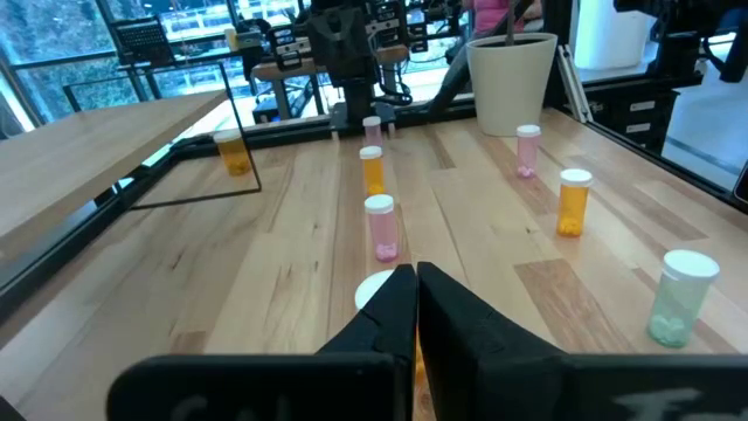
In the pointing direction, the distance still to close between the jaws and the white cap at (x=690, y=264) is 0.10 m.
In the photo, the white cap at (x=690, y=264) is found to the right of the gripper.
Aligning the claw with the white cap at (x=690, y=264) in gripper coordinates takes 0.18 m right and 0.05 m down.
